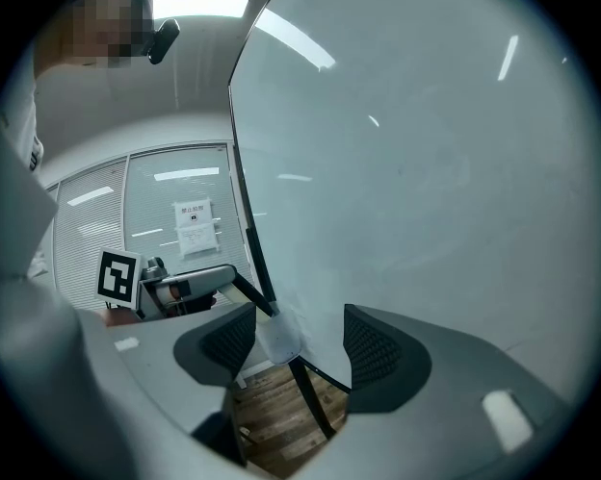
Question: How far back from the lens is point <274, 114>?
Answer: 0.175 m

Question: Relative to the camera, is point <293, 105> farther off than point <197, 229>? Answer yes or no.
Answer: no

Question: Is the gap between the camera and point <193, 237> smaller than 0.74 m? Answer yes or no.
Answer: no

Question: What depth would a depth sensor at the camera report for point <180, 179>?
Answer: 1.066 m

